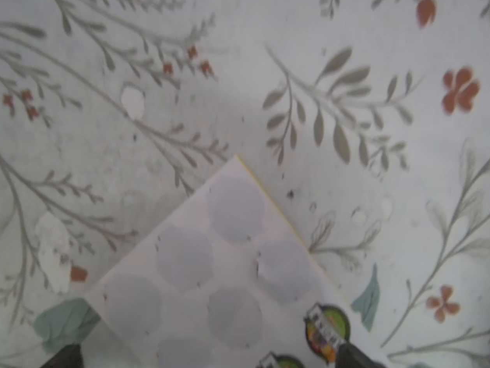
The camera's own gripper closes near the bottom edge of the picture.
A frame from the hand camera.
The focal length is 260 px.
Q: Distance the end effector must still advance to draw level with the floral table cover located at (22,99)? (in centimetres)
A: Approximately 3.3 centimetres.
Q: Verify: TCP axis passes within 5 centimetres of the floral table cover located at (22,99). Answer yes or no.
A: No
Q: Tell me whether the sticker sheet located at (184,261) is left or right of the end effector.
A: Hmm, left.
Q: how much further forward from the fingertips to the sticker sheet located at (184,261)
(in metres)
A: Close to 0.015 metres.
